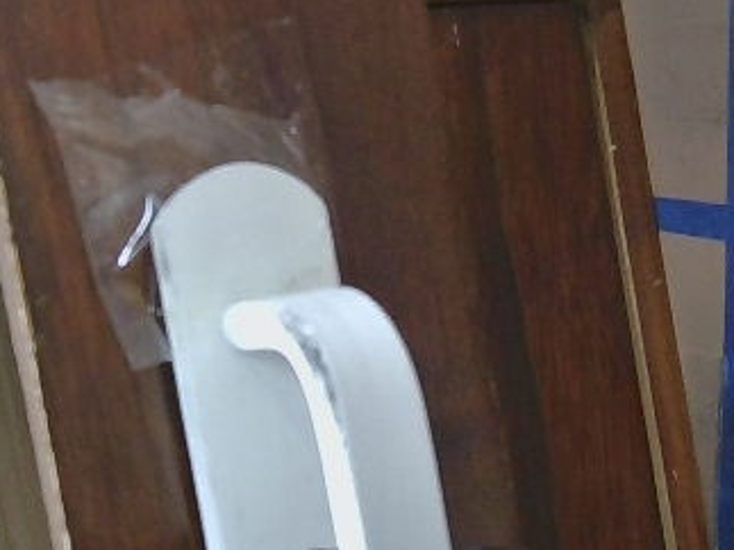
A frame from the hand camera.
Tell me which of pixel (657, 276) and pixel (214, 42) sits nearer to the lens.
pixel (214, 42)
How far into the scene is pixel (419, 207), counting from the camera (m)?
0.193m
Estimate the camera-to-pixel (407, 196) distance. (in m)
0.192m
